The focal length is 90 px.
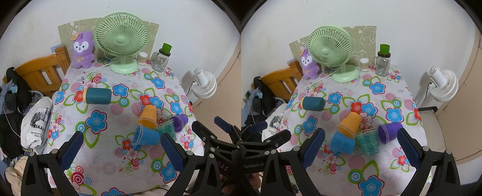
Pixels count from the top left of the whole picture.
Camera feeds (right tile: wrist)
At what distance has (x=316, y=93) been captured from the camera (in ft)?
1.557

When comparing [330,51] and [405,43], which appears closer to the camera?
[330,51]

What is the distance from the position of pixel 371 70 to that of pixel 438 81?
506mm

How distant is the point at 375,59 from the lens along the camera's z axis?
0.576m

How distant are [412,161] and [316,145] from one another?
0.100 meters

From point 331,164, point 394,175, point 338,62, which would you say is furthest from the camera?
point 338,62

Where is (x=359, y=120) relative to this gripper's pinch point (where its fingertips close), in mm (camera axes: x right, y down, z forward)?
(-7, 24, 192)

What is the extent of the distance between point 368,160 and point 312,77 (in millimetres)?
573

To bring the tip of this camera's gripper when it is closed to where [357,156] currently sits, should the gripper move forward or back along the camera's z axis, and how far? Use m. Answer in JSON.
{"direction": "forward", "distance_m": 0.152}

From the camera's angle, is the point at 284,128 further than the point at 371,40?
No

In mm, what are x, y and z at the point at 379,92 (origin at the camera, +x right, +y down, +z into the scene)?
(95, -52, 449)

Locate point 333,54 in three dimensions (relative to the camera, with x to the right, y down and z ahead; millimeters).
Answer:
(-116, -202, 340)

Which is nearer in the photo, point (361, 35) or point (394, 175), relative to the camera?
point (394, 175)

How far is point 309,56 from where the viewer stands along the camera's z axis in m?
0.464

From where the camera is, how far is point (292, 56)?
48.7cm

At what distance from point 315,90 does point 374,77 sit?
1.156ft

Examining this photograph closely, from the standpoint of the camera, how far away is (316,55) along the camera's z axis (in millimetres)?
346

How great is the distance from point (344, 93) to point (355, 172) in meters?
0.359

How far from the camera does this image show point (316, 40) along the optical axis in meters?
0.279

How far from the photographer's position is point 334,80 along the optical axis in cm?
52.8

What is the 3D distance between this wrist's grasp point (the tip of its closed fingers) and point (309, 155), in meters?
0.079

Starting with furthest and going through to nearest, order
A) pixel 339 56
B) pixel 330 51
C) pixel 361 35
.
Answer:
1. pixel 361 35
2. pixel 339 56
3. pixel 330 51

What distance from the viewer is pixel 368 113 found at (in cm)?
38.2

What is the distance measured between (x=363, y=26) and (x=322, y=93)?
452 millimetres

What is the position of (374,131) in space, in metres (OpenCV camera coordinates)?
(0.041, 0.087, 0.270)

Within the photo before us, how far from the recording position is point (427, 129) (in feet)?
3.283

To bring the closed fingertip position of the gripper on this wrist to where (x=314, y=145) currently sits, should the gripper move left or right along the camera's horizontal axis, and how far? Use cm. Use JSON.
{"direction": "left", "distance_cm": 4.9}
